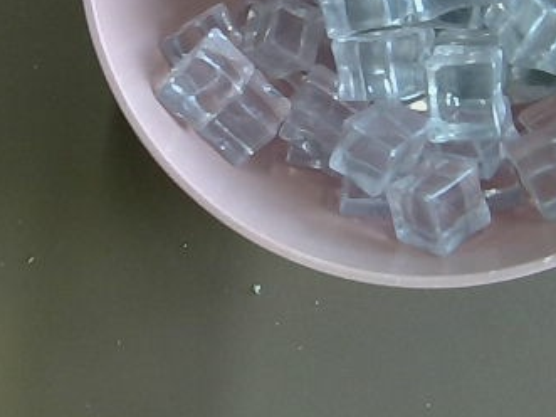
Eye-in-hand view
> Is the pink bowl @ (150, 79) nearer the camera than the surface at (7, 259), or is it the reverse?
The pink bowl @ (150, 79)
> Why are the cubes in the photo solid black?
They aren't black; the cubes are clear and see-through.
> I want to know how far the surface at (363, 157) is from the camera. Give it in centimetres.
24.8 cm
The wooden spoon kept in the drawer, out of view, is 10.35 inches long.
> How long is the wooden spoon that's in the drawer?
10.35 inches
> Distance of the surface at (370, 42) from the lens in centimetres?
23.4 cm
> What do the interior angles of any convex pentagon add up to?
The interior angles of a convex pentagon add up to 540 degrees.
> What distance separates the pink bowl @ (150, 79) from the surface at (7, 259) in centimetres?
13.0 cm
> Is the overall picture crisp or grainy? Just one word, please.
Grainy
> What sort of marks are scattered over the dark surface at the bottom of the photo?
Small pale specks
